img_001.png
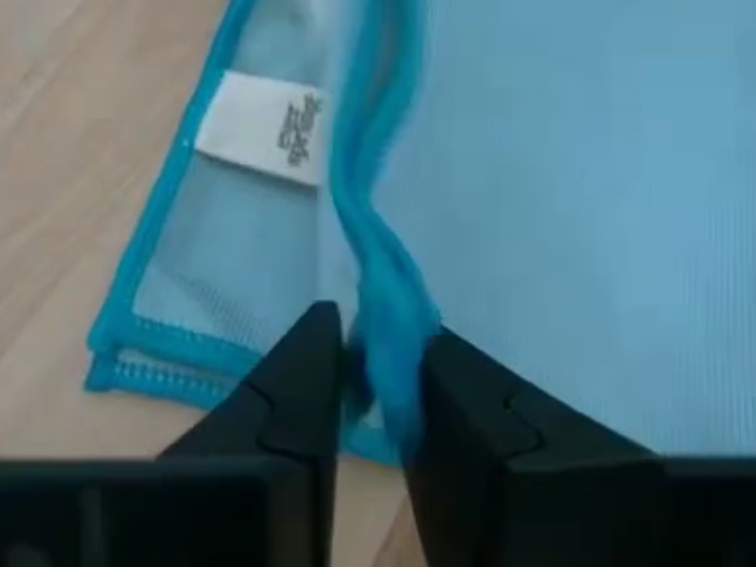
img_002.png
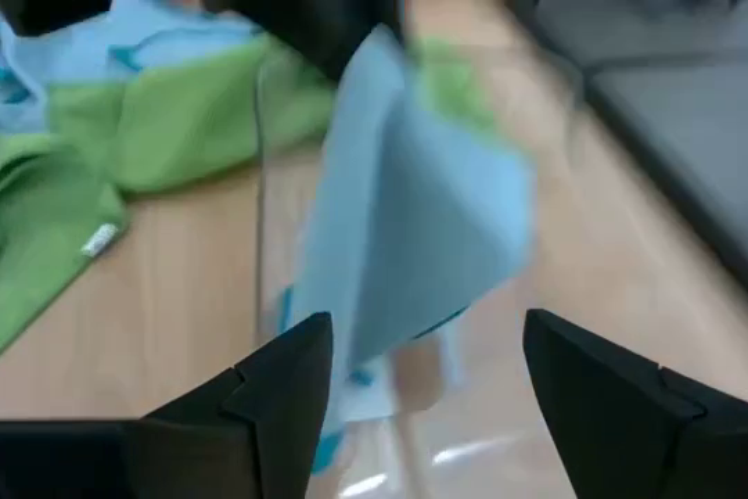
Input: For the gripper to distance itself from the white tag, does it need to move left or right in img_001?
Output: right
